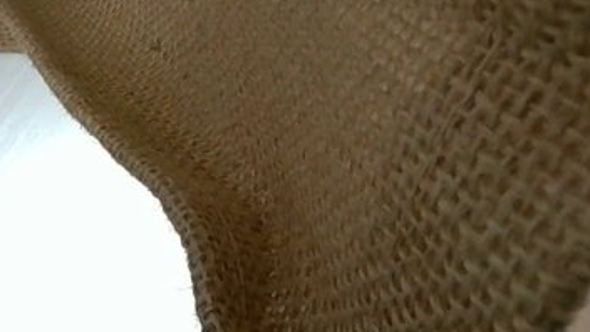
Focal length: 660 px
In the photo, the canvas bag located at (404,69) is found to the right of the gripper.
